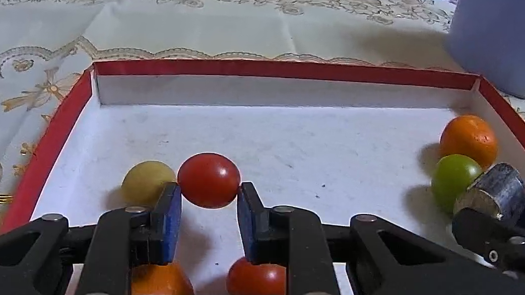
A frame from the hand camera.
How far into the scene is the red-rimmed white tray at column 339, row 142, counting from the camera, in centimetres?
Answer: 23.9 centimetres
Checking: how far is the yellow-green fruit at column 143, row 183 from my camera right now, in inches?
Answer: 7.1 inches
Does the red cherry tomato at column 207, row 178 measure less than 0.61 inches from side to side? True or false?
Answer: false
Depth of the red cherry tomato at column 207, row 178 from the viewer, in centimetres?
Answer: 15.3 centimetres
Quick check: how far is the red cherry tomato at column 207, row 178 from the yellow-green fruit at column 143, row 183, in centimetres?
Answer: 4.4 centimetres
